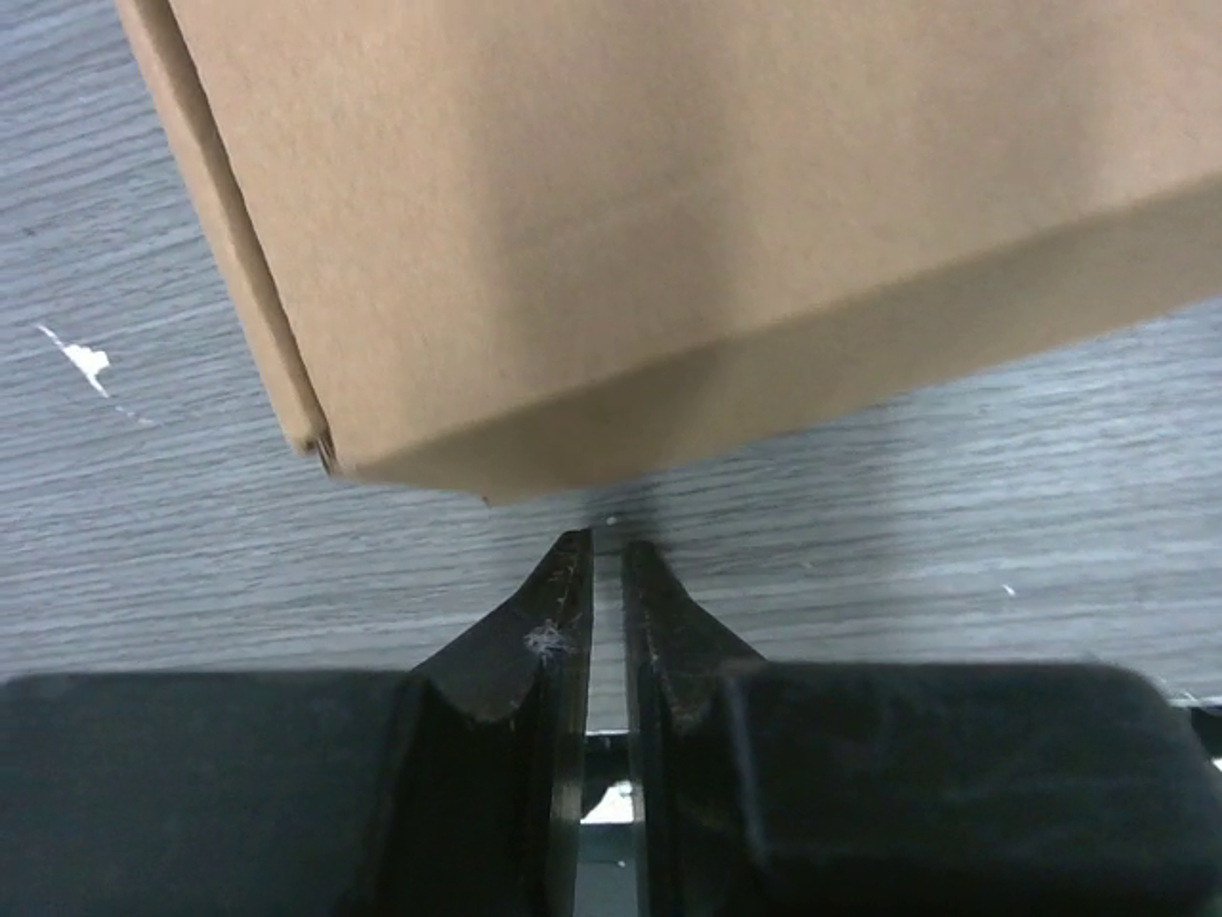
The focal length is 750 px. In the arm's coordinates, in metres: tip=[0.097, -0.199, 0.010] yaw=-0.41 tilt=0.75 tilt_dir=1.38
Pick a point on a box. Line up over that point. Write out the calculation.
Box: at (541, 247)
Spot straight below the gripper: (604, 543)
Offset right in the image ≈ 0.006 m (measured parallel to the ground, though from here the point appears left of the landing spot)
Offset up in the image ≈ 0.051 m
Image right, in the arm's axes = (cos(yaw), sin(yaw)) = (cos(-0.41), sin(-0.41)) = (0.917, -0.399)
Image up, in the arm's axes = (-sin(yaw), cos(yaw)) = (0.399, 0.917)
Move = offset right * image right + offset up * image up = 0.006 * (0.917, -0.399) + 0.051 * (0.399, 0.917) = (0.026, 0.044) m
New position = tip + move = (0.097, -0.199) + (0.026, 0.044) = (0.123, -0.155) m
Distance to move = sqrt(0.026^2 + 0.044^2) = 0.051 m
Lined up before moving (within 0.02 m)? 0.051 >= 0.02, so no
